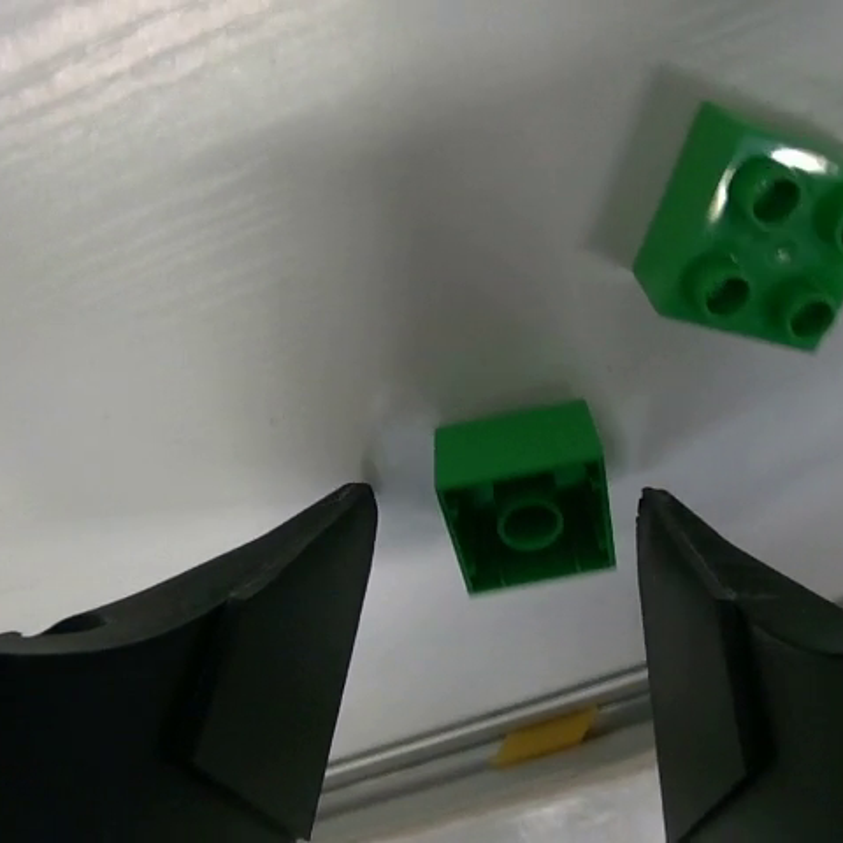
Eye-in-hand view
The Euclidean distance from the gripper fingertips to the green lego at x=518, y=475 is two centimetres.
